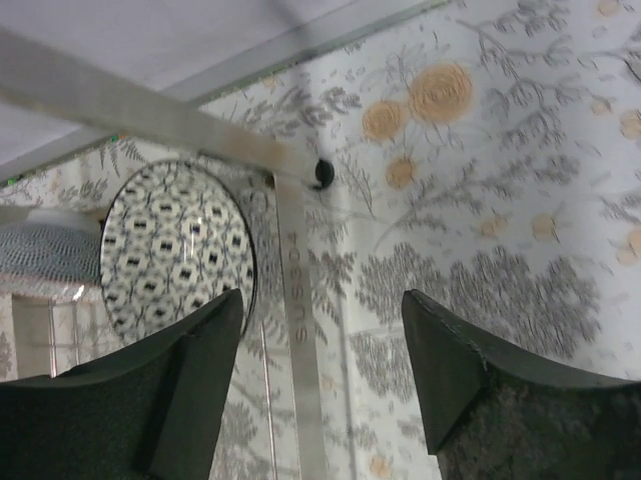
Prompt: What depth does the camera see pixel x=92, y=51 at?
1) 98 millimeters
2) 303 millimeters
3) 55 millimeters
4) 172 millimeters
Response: 2

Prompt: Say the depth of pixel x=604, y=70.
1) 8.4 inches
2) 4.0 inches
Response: 1

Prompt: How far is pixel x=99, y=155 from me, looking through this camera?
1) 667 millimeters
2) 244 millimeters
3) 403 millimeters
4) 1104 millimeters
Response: 3

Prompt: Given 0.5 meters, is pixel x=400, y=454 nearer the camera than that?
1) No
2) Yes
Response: 2

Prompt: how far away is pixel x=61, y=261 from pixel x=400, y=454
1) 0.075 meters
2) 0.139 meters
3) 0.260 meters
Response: 3

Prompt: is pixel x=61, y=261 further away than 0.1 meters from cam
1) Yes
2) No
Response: 1

